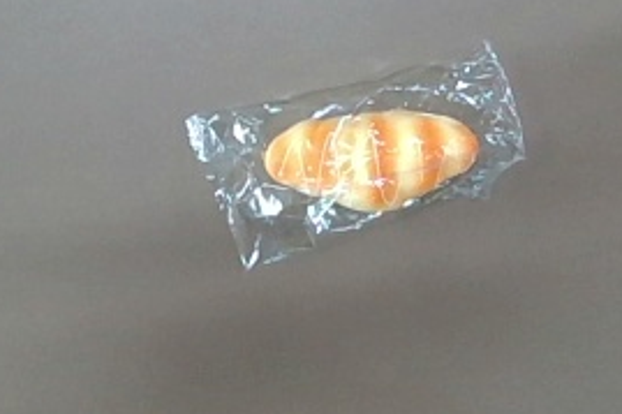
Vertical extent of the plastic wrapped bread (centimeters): 2.9
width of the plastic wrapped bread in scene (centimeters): 8.6
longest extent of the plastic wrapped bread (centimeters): 20.4
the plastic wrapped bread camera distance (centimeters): 58.1
